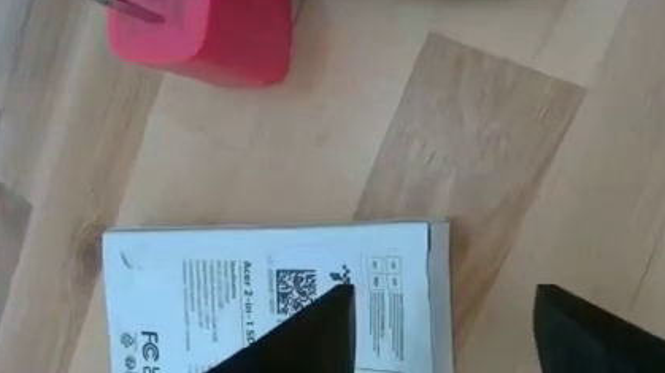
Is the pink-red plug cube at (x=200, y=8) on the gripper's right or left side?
Left.

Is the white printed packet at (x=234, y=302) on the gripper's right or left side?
Left.

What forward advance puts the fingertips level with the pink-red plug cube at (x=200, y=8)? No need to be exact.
4 centimetres.

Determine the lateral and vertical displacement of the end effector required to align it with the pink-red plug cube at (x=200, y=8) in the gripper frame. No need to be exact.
Left by 6 centimetres; up by 6 centimetres.

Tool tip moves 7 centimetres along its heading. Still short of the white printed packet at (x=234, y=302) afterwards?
Nope.

